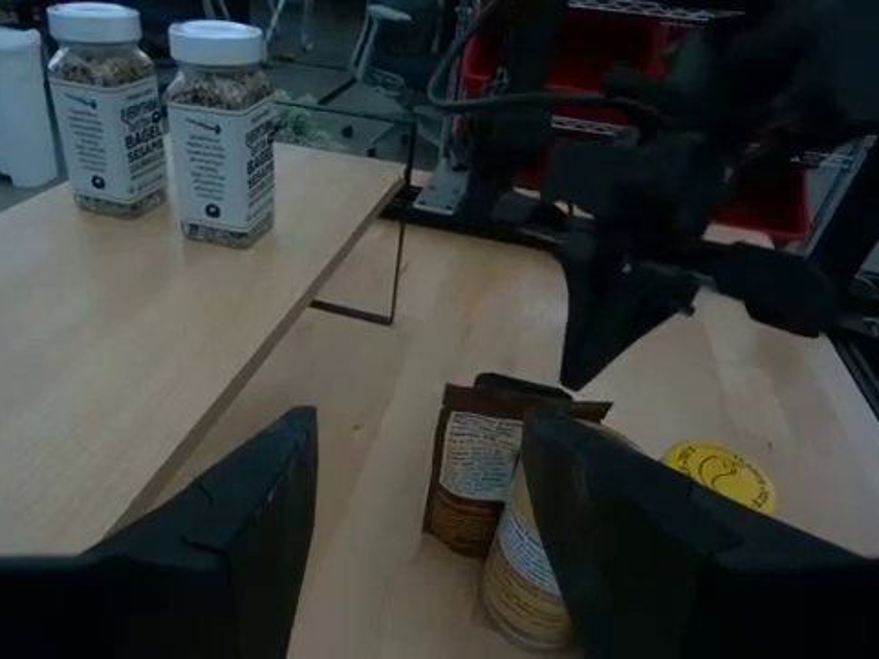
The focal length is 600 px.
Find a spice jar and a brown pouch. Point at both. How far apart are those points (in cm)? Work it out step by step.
Spice jar: at (220, 99), depth ≈ 28.2 cm
Brown pouch: at (480, 420), depth ≈ 29.5 cm
Offset across the image ≈ 20.0 cm
Depth offset = 29.5 − 28.2 = 1.3 cm
Straight-line distance = √(offset across the image² + depth offset²) = √(20.0² + 1.3²) = 20.0 cm
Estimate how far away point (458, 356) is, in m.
0.51
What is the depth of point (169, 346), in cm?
25.3
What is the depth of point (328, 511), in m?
0.37
